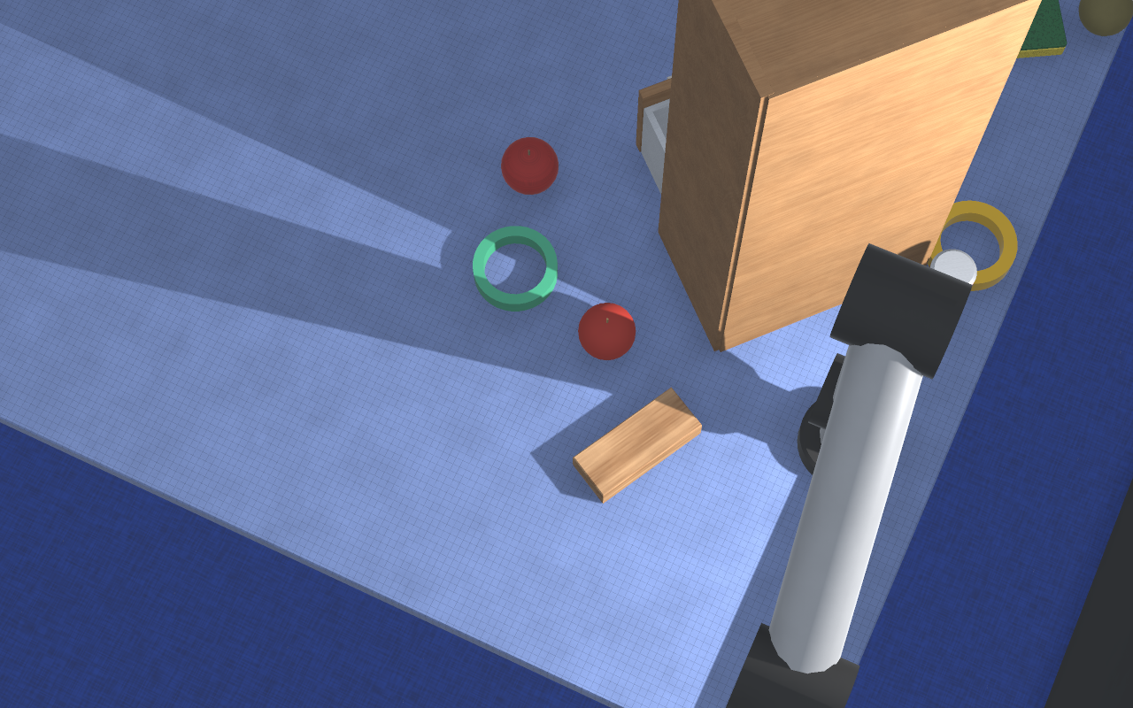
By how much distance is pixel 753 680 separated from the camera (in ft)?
5.298

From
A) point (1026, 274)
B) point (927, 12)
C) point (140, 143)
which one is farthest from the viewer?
point (1026, 274)

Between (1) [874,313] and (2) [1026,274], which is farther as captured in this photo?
(2) [1026,274]

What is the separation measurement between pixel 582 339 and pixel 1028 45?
68.4 centimetres

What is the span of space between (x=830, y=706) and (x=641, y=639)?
603mm

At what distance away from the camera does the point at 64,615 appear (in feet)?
10.150

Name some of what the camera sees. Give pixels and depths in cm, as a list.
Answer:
- block [636,445]: 223.4 cm

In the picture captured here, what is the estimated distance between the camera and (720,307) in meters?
2.184

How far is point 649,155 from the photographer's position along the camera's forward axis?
2.345m

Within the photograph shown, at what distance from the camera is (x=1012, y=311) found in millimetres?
3256

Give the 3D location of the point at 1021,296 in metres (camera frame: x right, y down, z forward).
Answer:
(0.769, -0.096, 3.265)

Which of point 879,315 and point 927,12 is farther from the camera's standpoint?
point 927,12

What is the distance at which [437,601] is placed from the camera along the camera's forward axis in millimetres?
2208

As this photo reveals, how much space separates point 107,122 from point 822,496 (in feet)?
3.970

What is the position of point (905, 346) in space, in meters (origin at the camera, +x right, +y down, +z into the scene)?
(0.272, -0.006, 1.551)

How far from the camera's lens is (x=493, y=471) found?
2260 mm

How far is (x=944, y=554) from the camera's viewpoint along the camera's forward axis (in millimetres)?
3115

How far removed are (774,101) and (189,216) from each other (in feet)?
3.061
